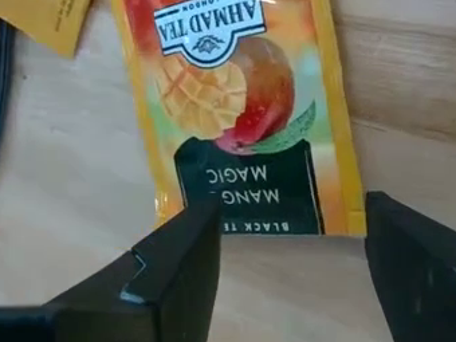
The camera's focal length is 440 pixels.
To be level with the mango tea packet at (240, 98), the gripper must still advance 1.4 cm.
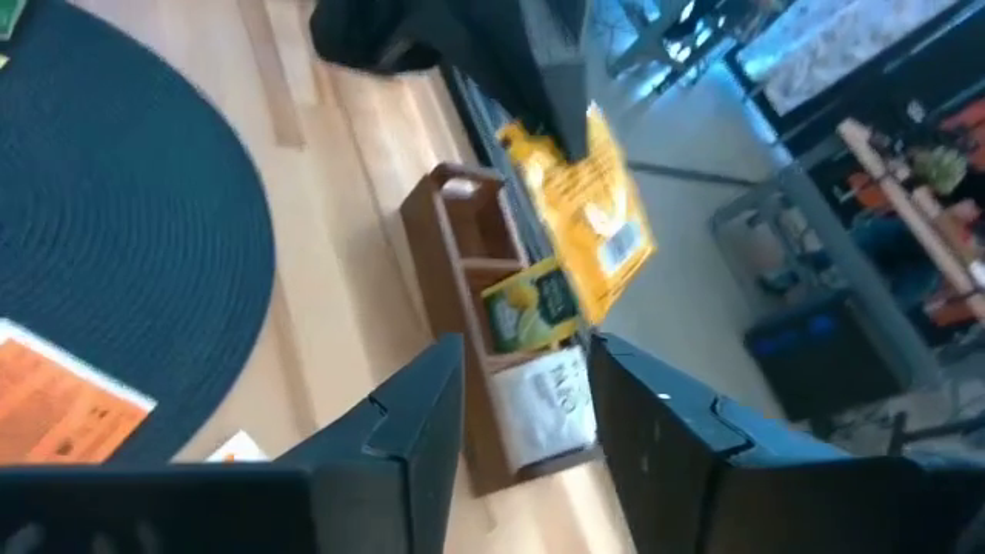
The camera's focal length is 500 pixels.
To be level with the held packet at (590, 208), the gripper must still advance 8.3 cm.
